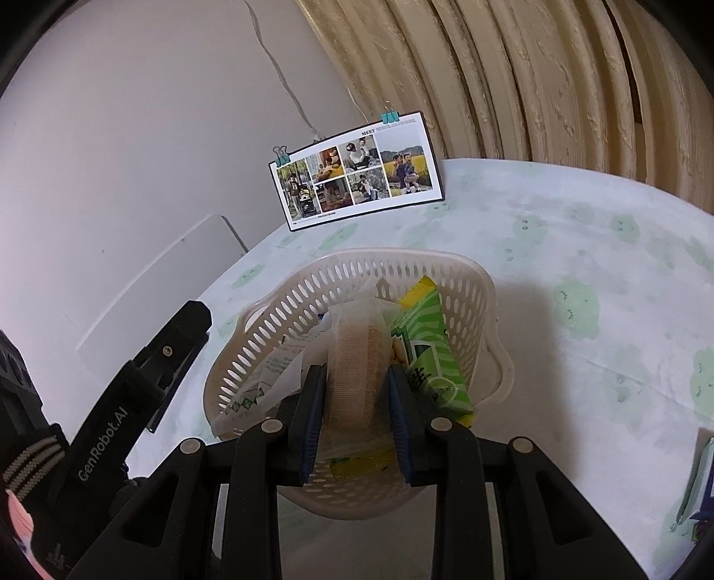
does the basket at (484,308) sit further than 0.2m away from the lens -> no
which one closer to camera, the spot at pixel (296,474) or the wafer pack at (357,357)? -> the spot at pixel (296,474)
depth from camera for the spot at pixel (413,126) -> 0.334m
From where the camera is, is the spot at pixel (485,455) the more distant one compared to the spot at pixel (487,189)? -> no
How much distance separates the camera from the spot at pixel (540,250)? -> 0.232m
